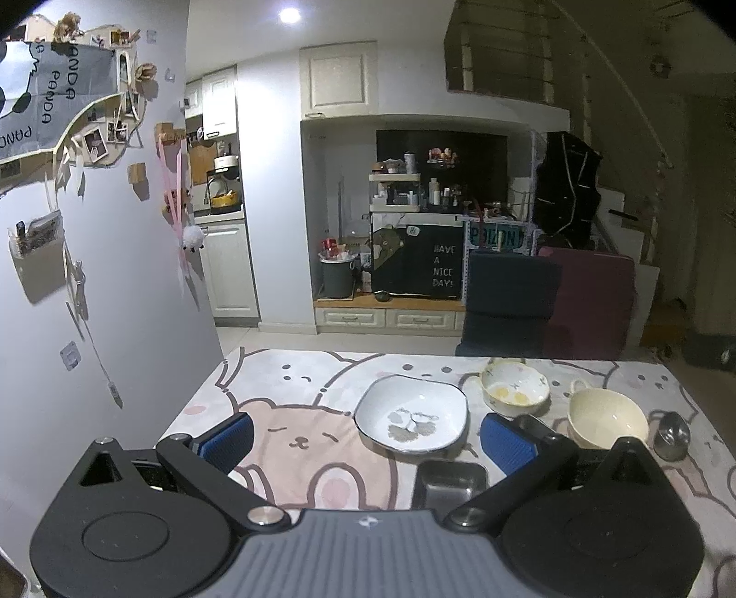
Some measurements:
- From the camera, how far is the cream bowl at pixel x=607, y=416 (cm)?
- 56.0 centimeters
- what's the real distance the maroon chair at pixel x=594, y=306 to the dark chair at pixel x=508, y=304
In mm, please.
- 1065 millimeters
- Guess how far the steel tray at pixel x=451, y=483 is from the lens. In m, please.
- 0.466 meters
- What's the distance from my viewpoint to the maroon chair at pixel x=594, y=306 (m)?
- 1.890 meters
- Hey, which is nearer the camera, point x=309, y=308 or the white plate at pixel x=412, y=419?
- the white plate at pixel x=412, y=419
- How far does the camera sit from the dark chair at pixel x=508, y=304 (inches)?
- 52.2 inches
